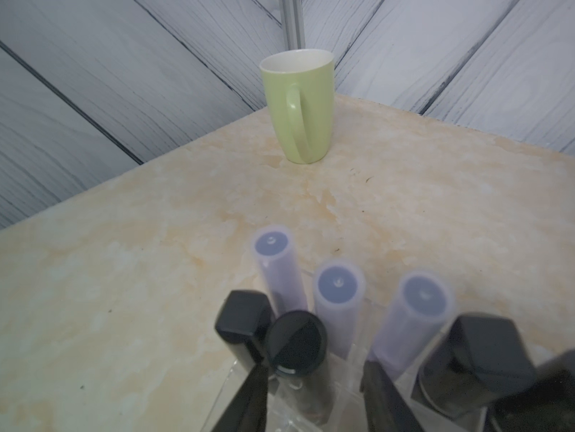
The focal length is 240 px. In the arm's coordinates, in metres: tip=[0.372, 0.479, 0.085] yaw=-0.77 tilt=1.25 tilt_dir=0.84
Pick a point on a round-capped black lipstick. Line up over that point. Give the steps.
Round-capped black lipstick: pixel (296, 344)
Going straight down, the gripper lands at: (316, 368)
Gap right in the image ≈ -0.004 m
Gap up in the image ≈ 0.000 m
Image right, in the arm's axes = (cos(yaw), sin(yaw)) = (cos(-0.77), sin(-0.77)) = (0.718, -0.696)
Image up, in the arm's axes = (-sin(yaw), cos(yaw)) = (0.696, 0.718)
Move = gap right · image right + gap up · image up = -0.004 · (0.718, -0.696) + 0.000 · (0.696, 0.718) = (-0.003, 0.003) m
New position = tip + move = (0.372, 0.479) + (-0.003, 0.003) = (0.369, 0.482) m
Length of the move = √((-0.003)² + 0.003²) = 0.004 m
Lined up to begin with (within 0.02 m)? 0.004 < 0.02, so yes
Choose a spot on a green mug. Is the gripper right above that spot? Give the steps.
Green mug: pixel (298, 112)
Going straight down, the gripper lands at: (316, 368)
Gap right in the image ≈ -0.019 m
Gap up in the image ≈ 0.215 m
Image right, in the arm's axes = (cos(yaw), sin(yaw)) = (cos(-0.77), sin(-0.77)) = (0.718, -0.696)
Image up, in the arm's axes = (-sin(yaw), cos(yaw)) = (0.696, 0.718)
Move = gap right · image right + gap up · image up = -0.019 · (0.718, -0.696) + 0.215 · (0.696, 0.718) = (0.136, 0.168) m
New position = tip + move = (0.372, 0.479) + (0.136, 0.168) = (0.508, 0.647) m
Length of the move = √(0.136² + 0.168²) = 0.216 m
Lined up (within 0.02 m)? 0.216 ≥ 0.02, so no
